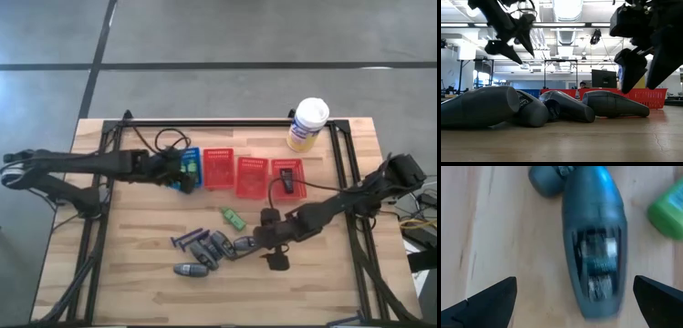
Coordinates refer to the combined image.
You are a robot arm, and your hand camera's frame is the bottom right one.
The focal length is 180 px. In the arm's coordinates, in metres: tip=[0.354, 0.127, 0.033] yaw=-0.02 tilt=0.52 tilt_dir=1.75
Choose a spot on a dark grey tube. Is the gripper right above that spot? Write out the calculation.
Dark grey tube: at (594, 251)
Where the gripper would land: (580, 286)
Gap right in the picture ≈ 0.009 m
Gap up in the picture ≈ 0.023 m
Picture right, in the arm's axes = (cos(yaw), sin(yaw)) = (cos(-0.02), sin(-0.02)) = (1.000, -0.020)
Picture up, in the arm's axes = (-sin(yaw), cos(yaw)) = (0.020, 1.000)
Move = gap right × picture right + gap up × picture up = 0.009 × (1.000, -0.020) + 0.023 × (0.020, 1.000) = (0.009, 0.023) m
Target = tip + move = (0.354, 0.127) + (0.009, 0.023) = (0.363, 0.150) m
Length of the move = √(0.009² + 0.023²) = 0.025 m
Lined up (within 0.02 m)? 0.025 ≥ 0.02, so no
